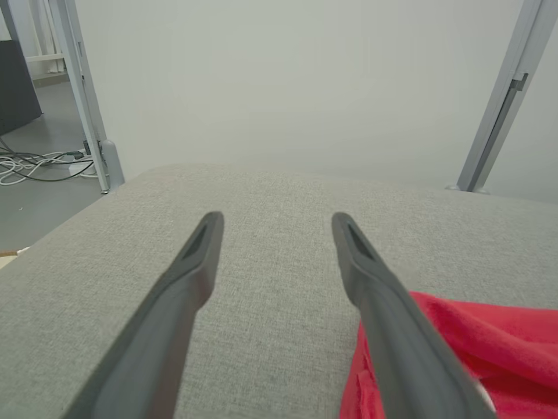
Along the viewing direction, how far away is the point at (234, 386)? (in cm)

Around 16.8 cm.

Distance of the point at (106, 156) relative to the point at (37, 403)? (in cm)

Around 91.8 cm.

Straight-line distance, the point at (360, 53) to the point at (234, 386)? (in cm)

Around 62.9 cm.

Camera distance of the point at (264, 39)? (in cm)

Around 61.5 cm.

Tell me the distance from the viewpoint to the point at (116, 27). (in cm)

Around 68.3 cm.

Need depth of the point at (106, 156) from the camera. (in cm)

Around 92.6 cm.

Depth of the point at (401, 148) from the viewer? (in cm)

Around 66.4 cm.

